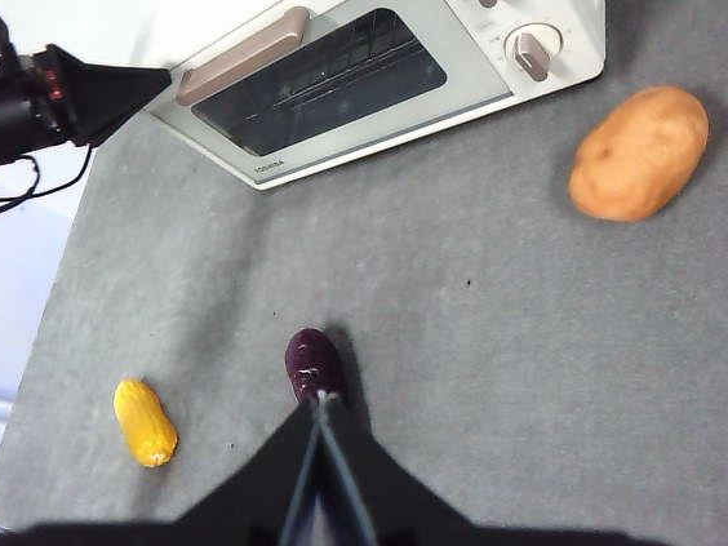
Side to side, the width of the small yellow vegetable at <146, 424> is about 4.7 centimetres.
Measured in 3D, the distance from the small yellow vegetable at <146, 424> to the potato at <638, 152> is 50.5 centimetres.
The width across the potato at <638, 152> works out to 6.5 centimetres.
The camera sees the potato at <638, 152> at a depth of 35.2 centimetres.
